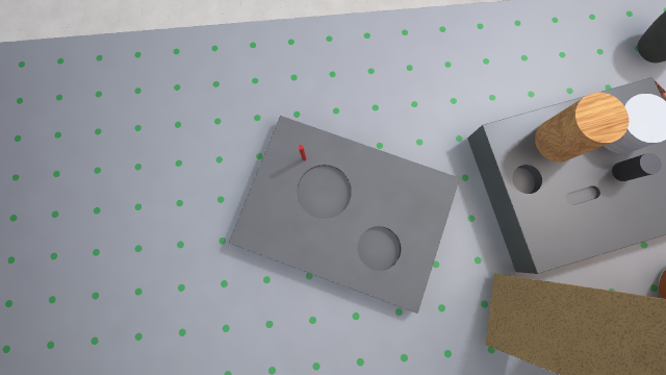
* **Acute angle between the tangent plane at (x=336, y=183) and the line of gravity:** 90°
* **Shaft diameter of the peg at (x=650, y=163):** 0.7 inches
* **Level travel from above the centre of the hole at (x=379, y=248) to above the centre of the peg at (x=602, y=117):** 7.7 inches
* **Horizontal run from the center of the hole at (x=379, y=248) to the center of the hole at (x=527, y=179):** 5.9 inches
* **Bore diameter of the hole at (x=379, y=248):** 1.7 inches
